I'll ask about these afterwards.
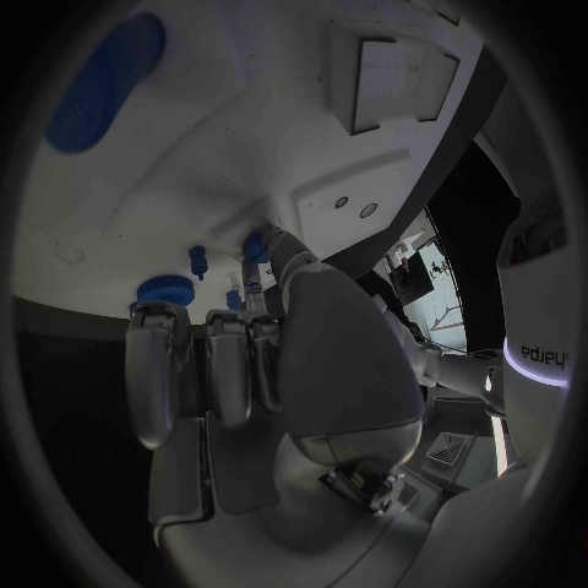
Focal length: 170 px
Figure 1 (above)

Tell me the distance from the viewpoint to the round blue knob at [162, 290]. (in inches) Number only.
5.0

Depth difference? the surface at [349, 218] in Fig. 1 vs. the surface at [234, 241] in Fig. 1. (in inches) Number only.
1.8

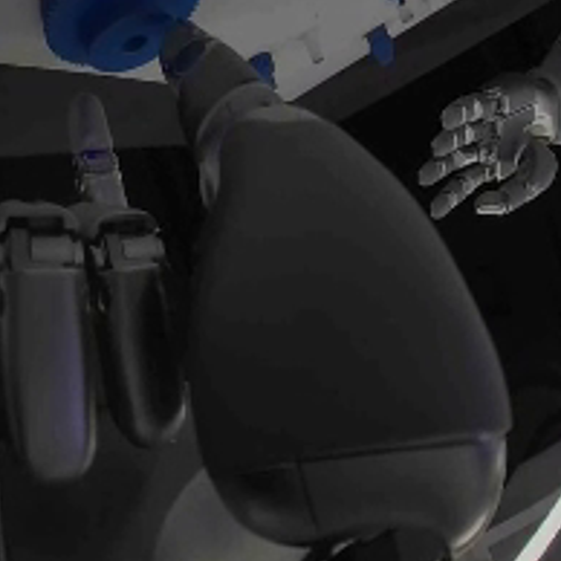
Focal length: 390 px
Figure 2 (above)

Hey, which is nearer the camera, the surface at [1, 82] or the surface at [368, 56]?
surface at [1, 82]

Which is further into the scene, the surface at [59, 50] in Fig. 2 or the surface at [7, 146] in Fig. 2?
surface at [7, 146] in Fig. 2

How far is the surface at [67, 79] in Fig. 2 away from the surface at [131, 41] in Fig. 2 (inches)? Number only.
2.8

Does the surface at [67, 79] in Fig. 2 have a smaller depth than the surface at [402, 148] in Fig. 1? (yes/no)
No

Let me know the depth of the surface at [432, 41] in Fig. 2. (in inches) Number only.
18.3

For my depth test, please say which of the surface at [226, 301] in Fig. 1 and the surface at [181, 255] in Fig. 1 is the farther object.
surface at [226, 301] in Fig. 1

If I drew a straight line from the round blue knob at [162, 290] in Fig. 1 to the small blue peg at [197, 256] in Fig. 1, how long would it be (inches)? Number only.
1.9

